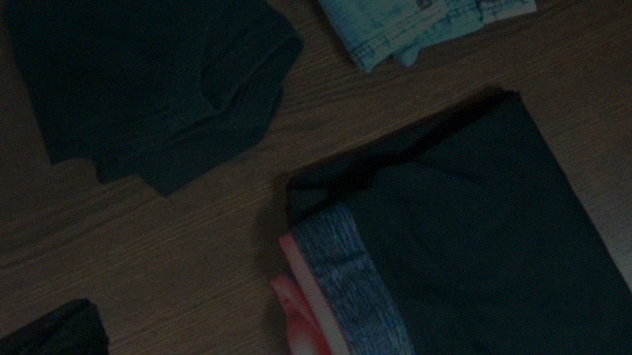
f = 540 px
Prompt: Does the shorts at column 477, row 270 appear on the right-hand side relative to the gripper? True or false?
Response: true

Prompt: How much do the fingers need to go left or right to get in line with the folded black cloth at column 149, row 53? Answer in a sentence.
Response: My estimate is 13.3 centimetres left.

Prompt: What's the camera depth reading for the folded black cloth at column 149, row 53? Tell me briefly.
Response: 33.6 centimetres, roughly.

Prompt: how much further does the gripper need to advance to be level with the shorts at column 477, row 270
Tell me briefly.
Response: Estimated 19.6 centimetres.

